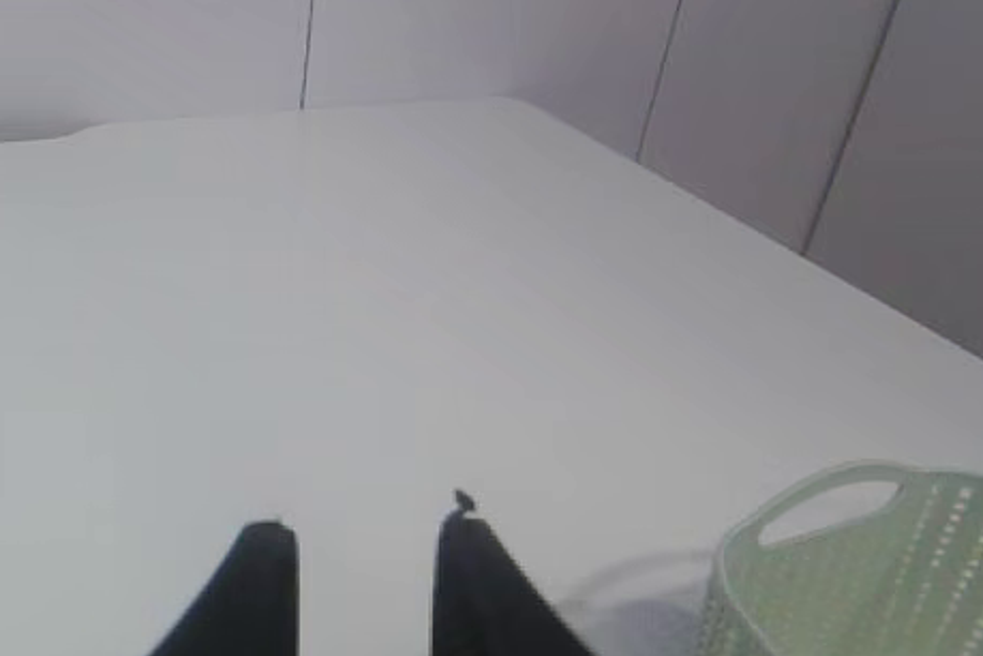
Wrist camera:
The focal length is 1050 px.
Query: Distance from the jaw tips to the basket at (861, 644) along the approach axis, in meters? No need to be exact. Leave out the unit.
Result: 0.22
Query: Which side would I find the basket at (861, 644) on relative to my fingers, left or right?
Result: right
